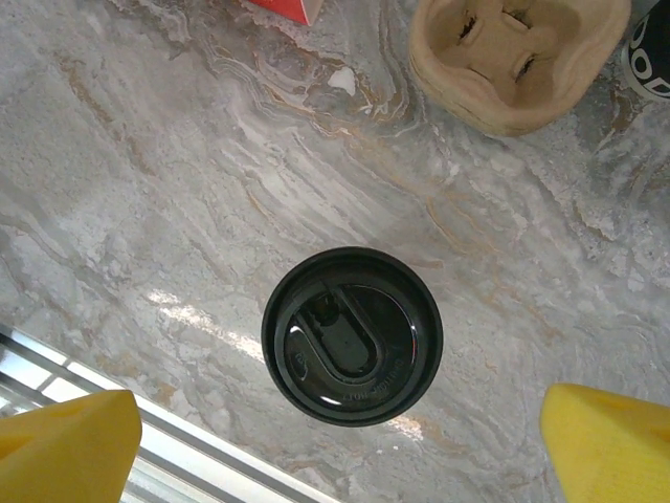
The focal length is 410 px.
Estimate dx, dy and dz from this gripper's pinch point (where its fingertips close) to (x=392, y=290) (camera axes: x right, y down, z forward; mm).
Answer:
(24, -18, 93)

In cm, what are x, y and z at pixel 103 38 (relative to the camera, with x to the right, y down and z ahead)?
(-18.2, -16.7, 31.6)

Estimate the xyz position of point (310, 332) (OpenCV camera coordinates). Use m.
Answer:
(-0.012, 0.037, 0.189)

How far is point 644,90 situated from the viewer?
275mm

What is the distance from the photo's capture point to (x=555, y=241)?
0.295 m

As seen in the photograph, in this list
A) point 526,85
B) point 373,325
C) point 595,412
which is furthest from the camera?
point 526,85

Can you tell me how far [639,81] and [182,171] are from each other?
1.080ft

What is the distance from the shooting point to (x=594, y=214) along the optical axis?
0.955 ft

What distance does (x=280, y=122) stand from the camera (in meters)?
0.308

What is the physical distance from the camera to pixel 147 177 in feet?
1.047

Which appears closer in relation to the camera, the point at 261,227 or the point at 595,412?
the point at 595,412

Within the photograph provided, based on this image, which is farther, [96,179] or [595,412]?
[96,179]

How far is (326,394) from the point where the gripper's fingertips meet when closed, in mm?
104

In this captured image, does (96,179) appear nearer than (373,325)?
No

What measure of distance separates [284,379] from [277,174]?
0.552 feet

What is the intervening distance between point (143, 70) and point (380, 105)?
0.185 metres

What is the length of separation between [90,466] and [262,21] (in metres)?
0.312

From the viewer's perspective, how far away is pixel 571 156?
29.0 centimetres

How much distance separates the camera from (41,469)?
0.215 ft

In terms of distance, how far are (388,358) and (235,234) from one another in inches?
6.88

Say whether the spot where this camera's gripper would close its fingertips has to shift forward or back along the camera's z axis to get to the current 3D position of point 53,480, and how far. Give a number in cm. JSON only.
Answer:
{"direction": "back", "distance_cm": 2.5}

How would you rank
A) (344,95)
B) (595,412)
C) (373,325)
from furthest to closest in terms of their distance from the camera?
(344,95) > (373,325) > (595,412)

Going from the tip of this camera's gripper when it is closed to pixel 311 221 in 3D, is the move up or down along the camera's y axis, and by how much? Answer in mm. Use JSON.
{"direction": "up", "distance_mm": 58}

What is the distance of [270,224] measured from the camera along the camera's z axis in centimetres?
31.3

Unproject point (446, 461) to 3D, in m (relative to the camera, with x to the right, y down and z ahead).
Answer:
(0.084, 0.160, 0.310)

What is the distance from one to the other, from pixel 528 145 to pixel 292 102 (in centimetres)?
17.5

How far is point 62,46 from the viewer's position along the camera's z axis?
320mm
